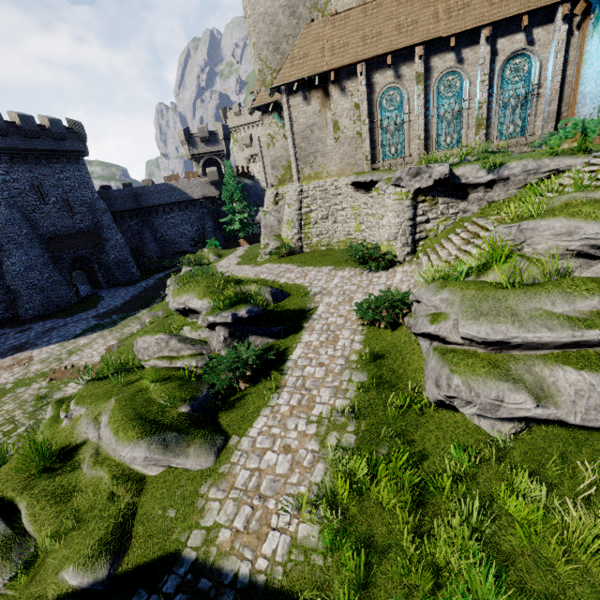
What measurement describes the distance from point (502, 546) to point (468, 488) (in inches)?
35.3

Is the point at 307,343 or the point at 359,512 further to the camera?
the point at 307,343

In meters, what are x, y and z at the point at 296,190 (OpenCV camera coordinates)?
(-0.22, -7.32, 20.11)

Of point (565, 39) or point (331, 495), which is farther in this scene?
point (565, 39)

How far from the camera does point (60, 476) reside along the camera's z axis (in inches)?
250

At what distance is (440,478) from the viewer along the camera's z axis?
16.8ft

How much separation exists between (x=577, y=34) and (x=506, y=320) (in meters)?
17.6

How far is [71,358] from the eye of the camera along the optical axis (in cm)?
1712

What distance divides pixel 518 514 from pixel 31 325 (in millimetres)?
33337

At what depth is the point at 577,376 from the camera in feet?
16.4

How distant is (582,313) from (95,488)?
980cm

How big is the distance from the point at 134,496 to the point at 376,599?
464 cm

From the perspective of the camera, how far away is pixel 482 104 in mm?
15531

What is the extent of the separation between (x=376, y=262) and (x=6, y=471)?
13.8m

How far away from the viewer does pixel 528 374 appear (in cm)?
533

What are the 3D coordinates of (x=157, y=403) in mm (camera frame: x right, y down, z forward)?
(-3276, 2374, 6875)

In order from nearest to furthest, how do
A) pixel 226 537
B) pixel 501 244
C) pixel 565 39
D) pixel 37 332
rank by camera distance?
pixel 226 537, pixel 501 244, pixel 565 39, pixel 37 332

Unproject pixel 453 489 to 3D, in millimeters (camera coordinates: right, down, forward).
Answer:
(2457, 3043, 4809)

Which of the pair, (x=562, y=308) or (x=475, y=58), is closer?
(x=562, y=308)

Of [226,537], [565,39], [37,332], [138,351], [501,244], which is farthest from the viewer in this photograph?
[37,332]

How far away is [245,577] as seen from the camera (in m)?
4.40

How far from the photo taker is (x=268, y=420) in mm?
7031

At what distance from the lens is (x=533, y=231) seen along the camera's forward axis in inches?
260
